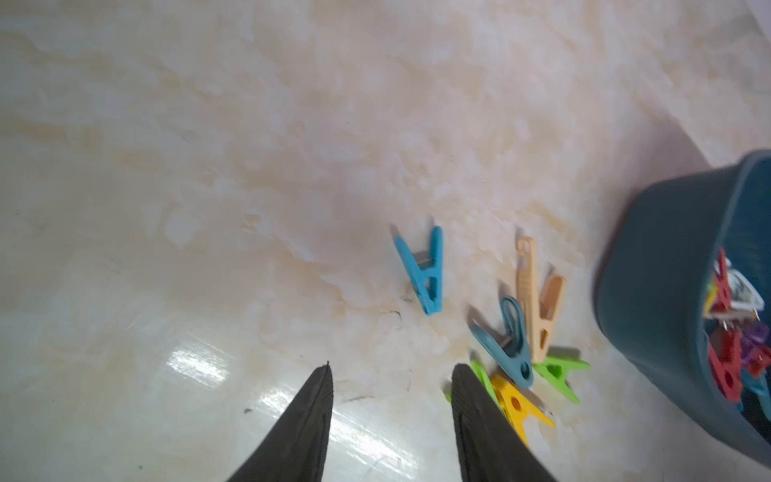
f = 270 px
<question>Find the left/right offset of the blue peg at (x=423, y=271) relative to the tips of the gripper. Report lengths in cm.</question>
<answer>right by 2.1cm</answer>
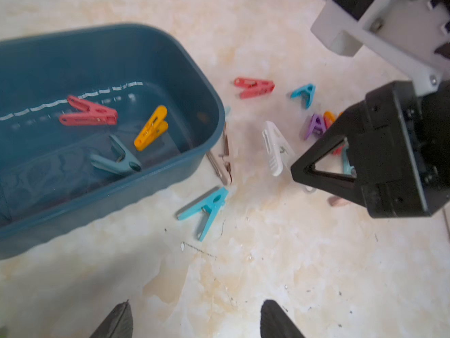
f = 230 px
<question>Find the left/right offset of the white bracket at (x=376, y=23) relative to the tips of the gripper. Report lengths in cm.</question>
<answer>right by 11.5cm</answer>
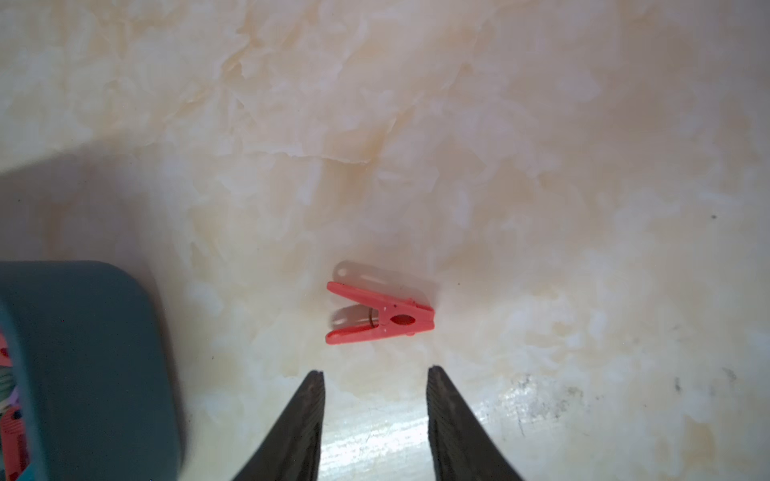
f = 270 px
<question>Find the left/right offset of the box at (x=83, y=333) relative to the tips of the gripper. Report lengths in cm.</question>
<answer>left by 12.7cm</answer>
